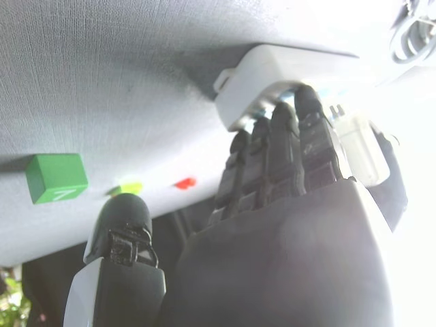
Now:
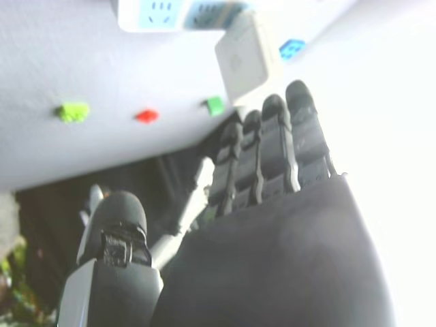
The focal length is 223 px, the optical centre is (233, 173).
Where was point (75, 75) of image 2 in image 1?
[147, 162]
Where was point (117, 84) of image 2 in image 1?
[176, 163]
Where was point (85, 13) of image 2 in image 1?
[185, 117]
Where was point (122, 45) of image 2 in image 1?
[199, 135]
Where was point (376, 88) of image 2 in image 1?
[403, 152]
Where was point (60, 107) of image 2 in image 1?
[118, 187]
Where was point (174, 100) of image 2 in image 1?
[214, 167]
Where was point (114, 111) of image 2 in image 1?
[160, 183]
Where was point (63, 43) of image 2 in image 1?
[153, 140]
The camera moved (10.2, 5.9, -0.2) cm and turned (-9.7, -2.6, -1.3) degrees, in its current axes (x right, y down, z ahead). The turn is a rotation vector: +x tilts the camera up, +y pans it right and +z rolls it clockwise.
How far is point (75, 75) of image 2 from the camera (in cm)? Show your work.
Same point in image 1: (147, 162)
Lens distortion: small
Without the rotation = (147, 162) rotated by (9.7, 2.6, 1.3) degrees = (157, 122)
Disparity in x = 157 - 75 = 82 px
Pixels from centre = 157 - 233 = -76 px
Depth = (focal length * move right - pixels from centre * move ahead) / disparity = (223 * 10.2 - (-76) * (-0.2)) / 82 = (2274.6 - 15.2) / 82 = 2259.4 / 82 = 27.6 cm
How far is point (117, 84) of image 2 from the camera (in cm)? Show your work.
Same point in image 1: (176, 163)
Lens distortion: small
Without the rotation = (176, 163) rotated by (9.7, 2.6, 1.3) degrees = (186, 124)
Disparity in x = 186 - 117 = 69 px
Pixels from centre = 186 - 233 = -47 px
Depth = (focal length * move right - pixels from centre * move ahead) / disparity = (223 * 10.2 - (-47) * (-0.2)) / 69 = (2274.6 - 9.4) / 69 = 2265.2 / 69 = 32.8 cm
